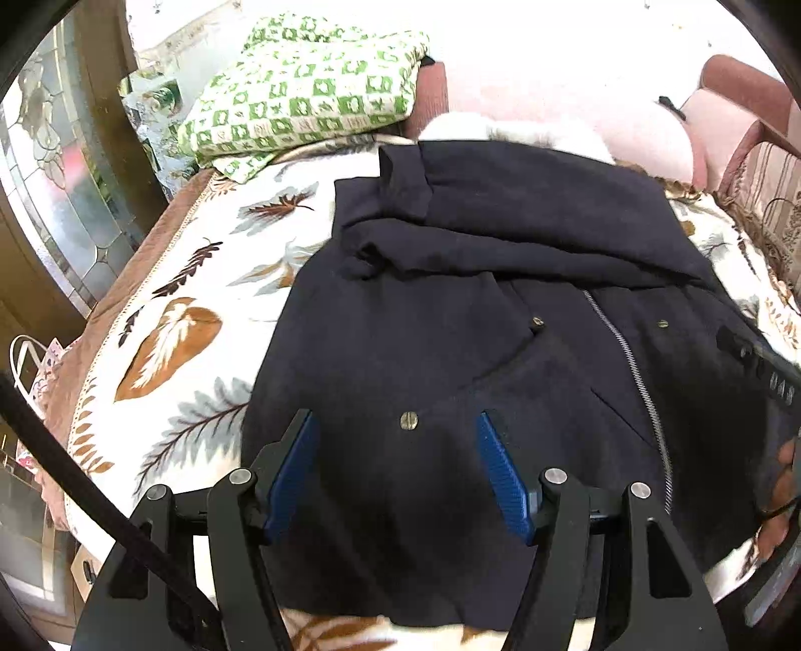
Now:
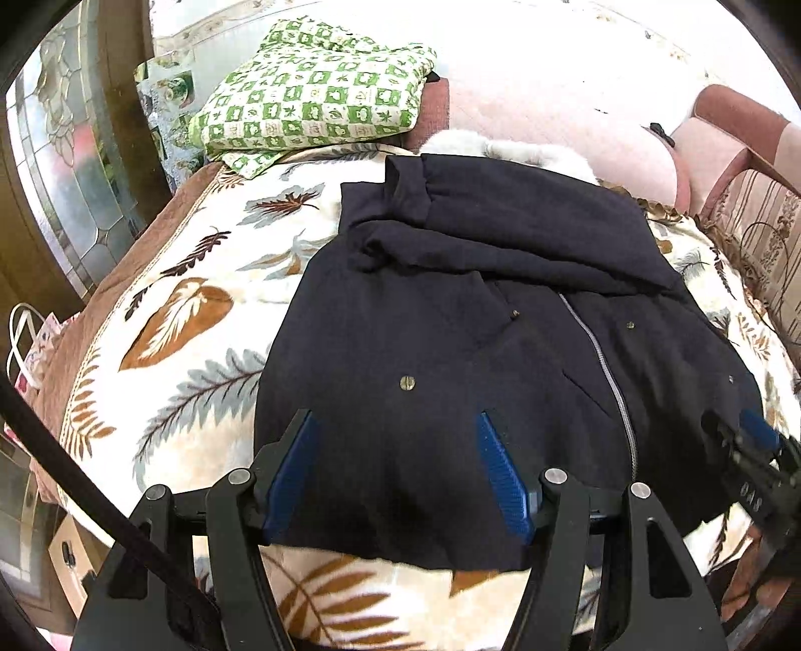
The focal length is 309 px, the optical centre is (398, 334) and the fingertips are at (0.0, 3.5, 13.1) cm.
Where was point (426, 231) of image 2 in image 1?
[427, 228]
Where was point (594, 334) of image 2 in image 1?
[624, 336]
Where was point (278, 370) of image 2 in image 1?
[266, 400]
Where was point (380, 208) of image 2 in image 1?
[376, 205]
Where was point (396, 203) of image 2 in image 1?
[392, 197]
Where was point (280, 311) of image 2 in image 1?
[269, 331]
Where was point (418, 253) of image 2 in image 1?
[419, 255]
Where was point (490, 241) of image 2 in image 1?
[501, 235]
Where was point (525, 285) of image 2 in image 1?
[544, 283]
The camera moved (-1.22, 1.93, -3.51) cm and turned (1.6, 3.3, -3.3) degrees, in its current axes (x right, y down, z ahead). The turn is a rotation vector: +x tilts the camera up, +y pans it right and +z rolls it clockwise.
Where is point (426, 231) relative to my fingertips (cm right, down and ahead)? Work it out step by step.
In image 1: (427, 228)
Lens distortion: small
Corrected for the turn = (427, 228) rotated by (-1.6, -3.3, 3.3) degrees = (415, 239)
Parallax in x = 415 − 426 = -11 px
Pixels from centre = 415 − 398 = 17 px
Depth = (focal length × move right − pixels from centre × move ahead) ÷ parallax = (309 × (-1.22) − 17 × (-3.51)) ÷ (-11) = (-376.98 − (-59.67)) ÷ (-11) = -317.31 ÷ (-11) = 28.8 cm
Right of the camera ≈ 2.7 cm
Down from the camera ≈ -10.0 cm
Offset = (right, down, depth) − fingertips = (2.7, -10.0, 28.8) − (0.0, 3.5, 13.1) = (2.7, -13.5, 15.7) cm
Between the fingers? no
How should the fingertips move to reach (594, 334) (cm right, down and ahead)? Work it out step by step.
In image 1: (624, 336)
Lens distortion: too large to triangulate
Depth ≈ 25.9 cm
Right of the camera ≈ 19.2 cm
Down from the camera ≈ 0.0 cm
Offset = (right, down, depth) − fingertips = (19.2, 0.0, 25.9) − (0.0, 3.5, 13.1) = (19.2, -3.5, 12.8) cm
Between the fingers? no
